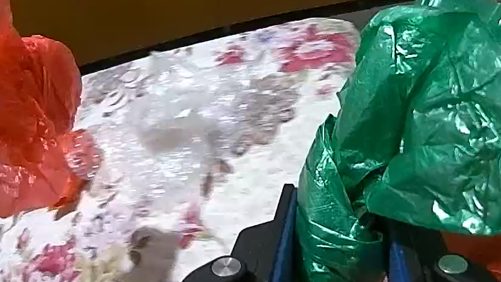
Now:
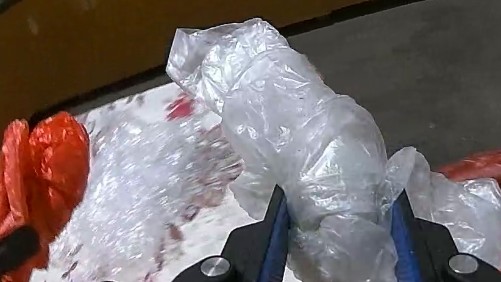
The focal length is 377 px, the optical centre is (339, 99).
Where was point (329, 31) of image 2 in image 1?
[363, 15]
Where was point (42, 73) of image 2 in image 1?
[73, 34]
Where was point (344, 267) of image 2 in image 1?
moved
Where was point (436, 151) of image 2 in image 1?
hidden
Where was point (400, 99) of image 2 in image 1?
hidden
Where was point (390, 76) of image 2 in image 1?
hidden
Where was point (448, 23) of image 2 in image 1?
hidden
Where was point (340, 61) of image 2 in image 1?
hidden
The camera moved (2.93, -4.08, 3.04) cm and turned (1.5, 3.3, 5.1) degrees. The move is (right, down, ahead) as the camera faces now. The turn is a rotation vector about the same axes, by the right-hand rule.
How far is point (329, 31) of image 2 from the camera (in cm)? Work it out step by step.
In image 1: (363, 15)
Lens distortion: small
Corrected for the turn = (363, 15) rotated by (-1.5, -3.3, -5.1) degrees = (334, 25)
Parallax in y = 25 − 31 = -6 px, too small to triangulate
Depth ≈ 179.9 cm
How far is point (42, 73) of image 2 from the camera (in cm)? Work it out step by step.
In image 1: (73, 34)
Lens distortion: too large to triangulate
Depth ≈ 160.1 cm
